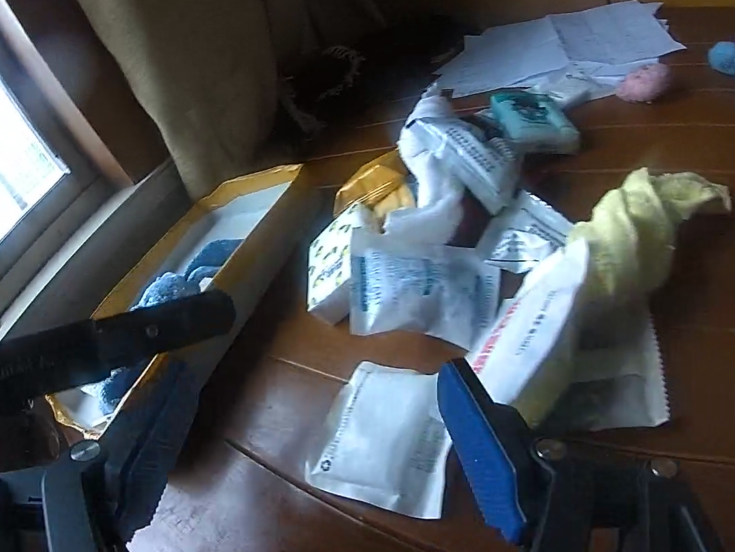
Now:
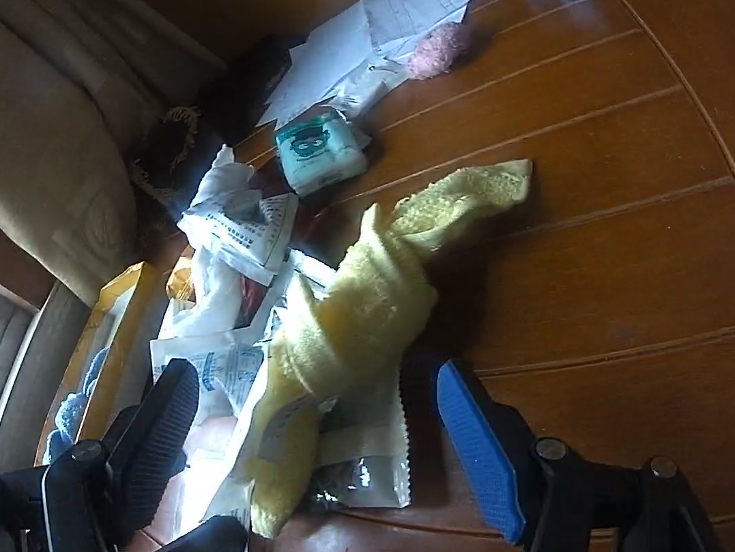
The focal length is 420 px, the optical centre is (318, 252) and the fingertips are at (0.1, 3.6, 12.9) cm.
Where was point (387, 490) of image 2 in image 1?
[643, 408]
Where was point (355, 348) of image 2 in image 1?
[647, 269]
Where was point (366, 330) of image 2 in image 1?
[654, 258]
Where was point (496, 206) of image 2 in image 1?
[719, 206]
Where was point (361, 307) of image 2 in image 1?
[653, 236]
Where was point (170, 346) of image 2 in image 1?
[375, 241]
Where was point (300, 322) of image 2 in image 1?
[620, 228]
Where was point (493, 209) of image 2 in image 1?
[718, 206]
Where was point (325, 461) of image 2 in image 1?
[580, 377]
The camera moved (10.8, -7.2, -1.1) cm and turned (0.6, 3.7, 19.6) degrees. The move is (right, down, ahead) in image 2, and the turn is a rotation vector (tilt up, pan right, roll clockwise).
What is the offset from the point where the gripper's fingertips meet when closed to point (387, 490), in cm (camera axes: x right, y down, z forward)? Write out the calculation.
Match in image 1: (643, 408)
Lens distortion: too large to triangulate
Estimated depth ≈ 13.8 cm
Right of the camera ≈ 2.6 cm
Down from the camera ≈ 8.9 cm
Offset = (right, down, depth) − fingertips = (2.6, 8.9, 13.8) − (0.1, 3.6, 12.9) = (2.5, 5.3, 0.9) cm
Would the fingertips close on that exact spot? no
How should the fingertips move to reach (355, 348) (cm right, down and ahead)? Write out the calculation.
Match in image 1: (647, 269)
Lens distortion: too large to triangulate
Estimated depth ≈ 15.4 cm
Right of the camera = (x − centre x) × depth ÷ focal length = (355 − 318) × 15.4 ÷ 420 = 1.4 cm
Down from the camera = (y − centre y) × depth ÷ focal length = (348 − 252) × 15.4 ÷ 420 = 3.5 cm
Offset = (right, down, depth) − fingertips = (1.4, 3.5, 15.4) − (0.1, 3.6, 12.9) = (1.3, -0.1, 2.5) cm
Would the fingertips close on that exact spot? no
